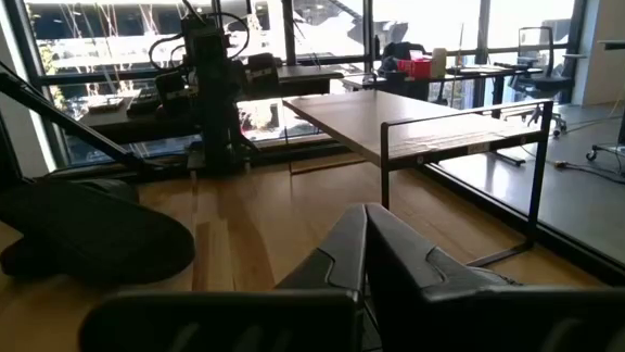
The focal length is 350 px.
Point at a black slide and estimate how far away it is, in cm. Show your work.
Position in the image: (112, 242)
Opposite edges: (74, 276), (108, 194)
Apparent size = √((108 − 74)² + (276 − 194)²) = 89 px
Physical size ≈ 10.2 cm
Depth = focal length × physical size ÷ apparent size = 350 × 10.2 ÷ 89 = 40.1 cm
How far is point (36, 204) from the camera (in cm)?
42.1
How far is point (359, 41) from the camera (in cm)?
369.1
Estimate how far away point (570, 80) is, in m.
4.394
